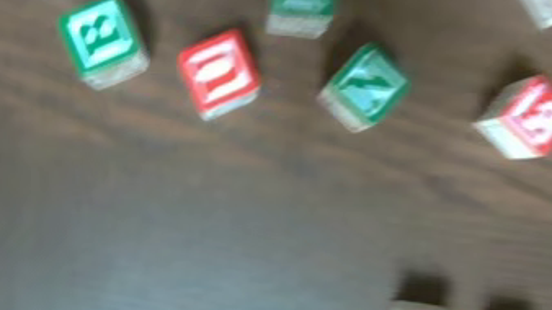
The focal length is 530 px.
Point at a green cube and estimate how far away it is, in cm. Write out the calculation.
Position in the image: (97, 26)
Edges: (88, 5), (120, 81)
Size in pixels = sqrt((120 - 88)**2 + (81 - 5)**2) = 82 px
Actual size ~ 3.8 cm
Depth = focal length * actual size / size in pixels = 530 * 3.8 / 82 = 24.6 cm
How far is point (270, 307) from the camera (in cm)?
28.6
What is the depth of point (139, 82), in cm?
27.6
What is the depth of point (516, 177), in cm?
29.5
